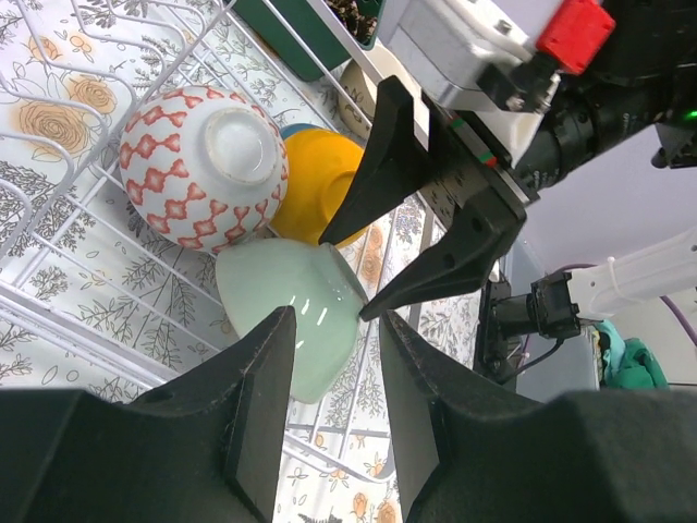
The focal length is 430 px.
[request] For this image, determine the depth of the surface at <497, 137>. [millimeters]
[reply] 192 mm.
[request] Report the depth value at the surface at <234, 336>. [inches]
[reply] 13.0 in.
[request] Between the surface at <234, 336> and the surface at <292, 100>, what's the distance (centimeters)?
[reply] 26.8 cm.
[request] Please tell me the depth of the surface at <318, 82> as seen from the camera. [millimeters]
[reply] 505 mm.
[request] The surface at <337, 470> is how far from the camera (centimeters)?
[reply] 36.6 cm.
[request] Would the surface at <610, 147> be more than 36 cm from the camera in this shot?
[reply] No.
